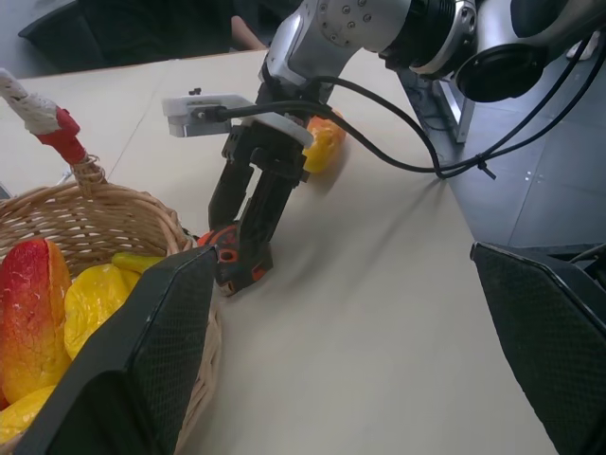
In this picture, how far from the camera is the point at (x=31, y=348), in centimetres? Return JSON.

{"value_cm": 23.0}

What's the z-distance of the point at (x=573, y=433) from the camera, in centimetres? Return JSON.

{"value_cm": 6.4}

How far do you reckon the point at (x=52, y=336) is from the point at (x=20, y=331), in centimetres? Return JSON.

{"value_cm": 1.8}

Compute the norm of the vector from the point at (x=281, y=67) to the point at (x=346, y=29). Answer in centimetres. Return JSON.

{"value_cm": 5.1}

Estimate the distance between the camera and the point at (x=346, y=29). Answer in centimetres. Return JSON.

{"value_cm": 25.6}

Can you tell how far the point at (x=322, y=24) is from the camera, in centimetres? Return JSON.

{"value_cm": 25.4}

Find the depth of the point at (x=52, y=336). Answer in centimetres. Return JSON.

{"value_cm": 23.8}

In the actual world, the point at (x=31, y=348) is how far from the point at (x=573, y=433), in centimetres? Return JSON.

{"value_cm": 27.5}

